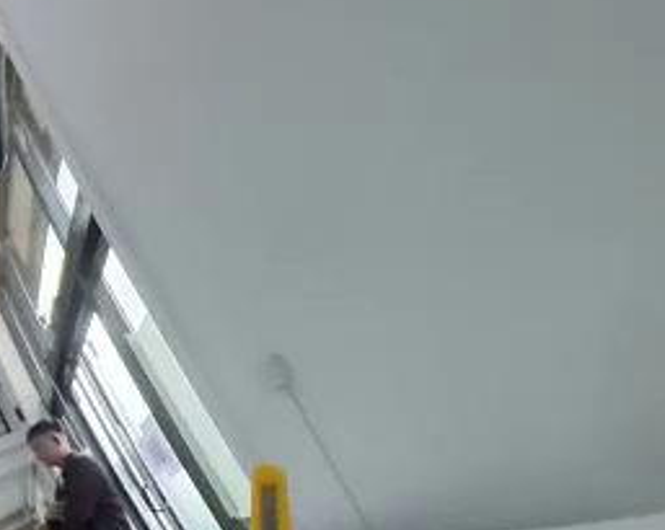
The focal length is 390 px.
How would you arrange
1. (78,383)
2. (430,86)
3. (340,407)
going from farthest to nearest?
(78,383), (340,407), (430,86)

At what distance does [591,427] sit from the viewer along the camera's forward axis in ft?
1.89

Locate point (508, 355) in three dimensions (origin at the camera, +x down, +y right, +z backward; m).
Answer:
(0.140, 0.308, -0.659)

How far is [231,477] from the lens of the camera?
1.75 m

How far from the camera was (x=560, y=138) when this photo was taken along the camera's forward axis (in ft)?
1.94

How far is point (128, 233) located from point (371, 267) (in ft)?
3.04

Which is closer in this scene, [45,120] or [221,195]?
[221,195]

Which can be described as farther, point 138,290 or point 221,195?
point 138,290

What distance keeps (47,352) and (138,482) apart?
1.37m

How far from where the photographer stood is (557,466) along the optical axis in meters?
0.61

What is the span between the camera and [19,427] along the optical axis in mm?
3592

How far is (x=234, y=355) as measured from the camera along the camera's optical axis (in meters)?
1.07

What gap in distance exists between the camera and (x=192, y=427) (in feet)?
6.13

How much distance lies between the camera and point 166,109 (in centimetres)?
107.9

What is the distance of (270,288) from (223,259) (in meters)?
0.17

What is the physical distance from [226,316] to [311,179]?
0.45m

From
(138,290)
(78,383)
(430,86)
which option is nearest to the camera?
(430,86)

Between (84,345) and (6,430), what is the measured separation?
2.98 metres

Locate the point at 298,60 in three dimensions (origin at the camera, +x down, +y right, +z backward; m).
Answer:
(-0.422, -0.057, -0.825)

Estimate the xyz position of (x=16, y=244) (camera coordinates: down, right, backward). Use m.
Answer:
(-0.424, -3.011, -3.232)

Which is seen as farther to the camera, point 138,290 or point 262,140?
point 138,290

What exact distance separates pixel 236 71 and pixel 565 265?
30.89 inches

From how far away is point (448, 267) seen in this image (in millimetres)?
711
